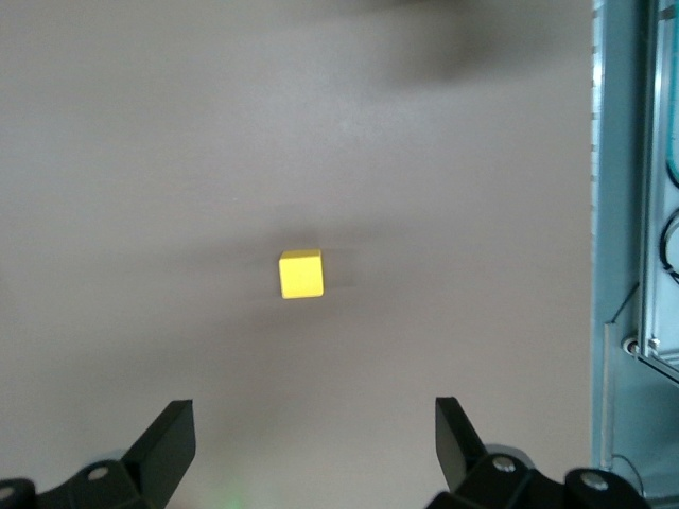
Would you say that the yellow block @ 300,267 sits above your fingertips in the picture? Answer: Yes.
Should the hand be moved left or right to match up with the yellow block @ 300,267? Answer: To bring the tool in line with the yellow block @ 300,267, nudge it left.
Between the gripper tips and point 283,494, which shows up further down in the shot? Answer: In the shot, point 283,494 appears further down.
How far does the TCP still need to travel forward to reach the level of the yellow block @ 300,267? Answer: In the pointing direction, the distance still to close between the jaws and the yellow block @ 300,267 is 0.332 metres.
